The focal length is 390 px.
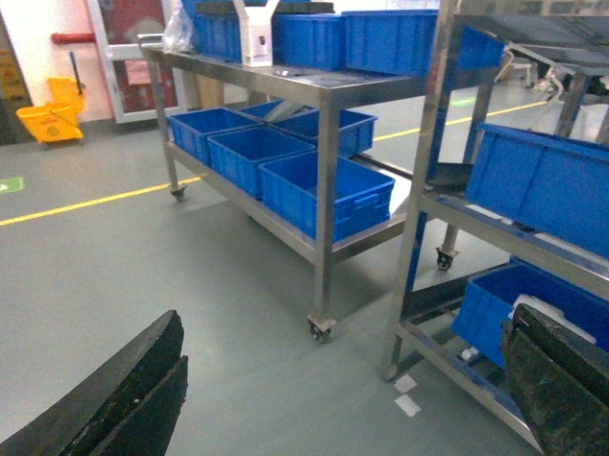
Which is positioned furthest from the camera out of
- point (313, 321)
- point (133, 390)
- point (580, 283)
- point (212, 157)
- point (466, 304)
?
point (212, 157)

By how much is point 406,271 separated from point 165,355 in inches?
39.36

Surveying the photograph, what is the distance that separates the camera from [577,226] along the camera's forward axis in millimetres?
709

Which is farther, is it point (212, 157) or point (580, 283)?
point (212, 157)

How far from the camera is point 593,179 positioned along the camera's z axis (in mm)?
678

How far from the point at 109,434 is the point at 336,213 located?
3.826ft

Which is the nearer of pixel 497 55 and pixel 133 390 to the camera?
pixel 133 390

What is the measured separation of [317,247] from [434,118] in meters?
0.536

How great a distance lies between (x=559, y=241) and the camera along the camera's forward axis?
2.502 feet

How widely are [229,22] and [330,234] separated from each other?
976mm

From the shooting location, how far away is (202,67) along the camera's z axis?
1.522 metres

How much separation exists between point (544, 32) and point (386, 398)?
105.9 centimetres

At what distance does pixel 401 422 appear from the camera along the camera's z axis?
1.143 meters

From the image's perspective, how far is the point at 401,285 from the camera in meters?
1.066

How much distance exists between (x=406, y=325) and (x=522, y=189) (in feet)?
1.693

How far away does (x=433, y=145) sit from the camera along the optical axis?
0.866 metres

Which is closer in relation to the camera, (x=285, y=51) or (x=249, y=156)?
(x=285, y=51)

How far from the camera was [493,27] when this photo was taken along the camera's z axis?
0.820 metres

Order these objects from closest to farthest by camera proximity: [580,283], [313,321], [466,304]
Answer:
[580,283] < [466,304] < [313,321]

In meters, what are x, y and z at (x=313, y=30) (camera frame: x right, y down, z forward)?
(0.033, -0.689, 1.365)

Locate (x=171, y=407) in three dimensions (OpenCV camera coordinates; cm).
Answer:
(-3.1, 4.3, 9.2)

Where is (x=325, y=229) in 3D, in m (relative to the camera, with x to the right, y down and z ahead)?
(0.062, 0.006, 1.162)

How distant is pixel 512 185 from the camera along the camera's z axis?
798mm
